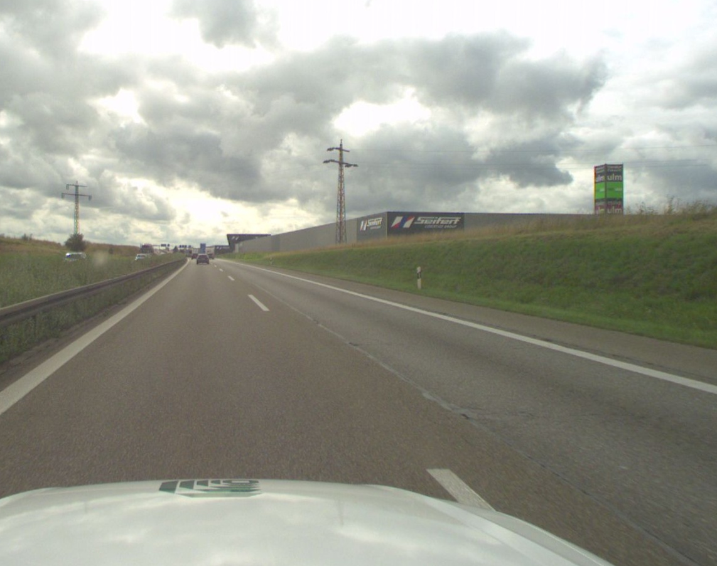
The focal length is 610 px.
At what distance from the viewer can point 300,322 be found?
13.1 meters

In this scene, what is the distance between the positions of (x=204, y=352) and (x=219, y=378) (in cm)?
200

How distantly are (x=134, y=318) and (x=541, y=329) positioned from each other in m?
8.55

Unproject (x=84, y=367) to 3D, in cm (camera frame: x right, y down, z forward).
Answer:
(-369, 115, 766)

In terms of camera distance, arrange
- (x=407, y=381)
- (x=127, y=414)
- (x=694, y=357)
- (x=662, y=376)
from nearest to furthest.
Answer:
(x=127, y=414), (x=407, y=381), (x=662, y=376), (x=694, y=357)

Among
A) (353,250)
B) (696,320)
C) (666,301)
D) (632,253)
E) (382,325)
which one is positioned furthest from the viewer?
(353,250)

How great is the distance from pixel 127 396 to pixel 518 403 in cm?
397

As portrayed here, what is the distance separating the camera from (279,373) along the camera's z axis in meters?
7.70

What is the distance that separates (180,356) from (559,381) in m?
4.83

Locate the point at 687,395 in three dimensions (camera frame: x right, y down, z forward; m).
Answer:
(3.21, 1.11, 7.45)

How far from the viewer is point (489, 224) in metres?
34.5

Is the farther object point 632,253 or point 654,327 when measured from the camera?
point 632,253

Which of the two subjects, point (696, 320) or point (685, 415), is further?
point (696, 320)

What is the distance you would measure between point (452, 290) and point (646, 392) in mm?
18452

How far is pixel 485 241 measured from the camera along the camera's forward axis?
29.4m

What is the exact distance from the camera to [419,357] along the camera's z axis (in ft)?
30.0

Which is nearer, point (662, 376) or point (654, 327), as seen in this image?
point (662, 376)

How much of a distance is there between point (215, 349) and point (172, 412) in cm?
365

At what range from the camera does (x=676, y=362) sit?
9487 millimetres

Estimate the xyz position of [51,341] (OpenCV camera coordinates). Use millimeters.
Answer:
(-5431, 1057, 9928)

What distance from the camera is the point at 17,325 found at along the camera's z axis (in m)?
8.34

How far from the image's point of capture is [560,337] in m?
11.7

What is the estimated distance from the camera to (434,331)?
1233 cm
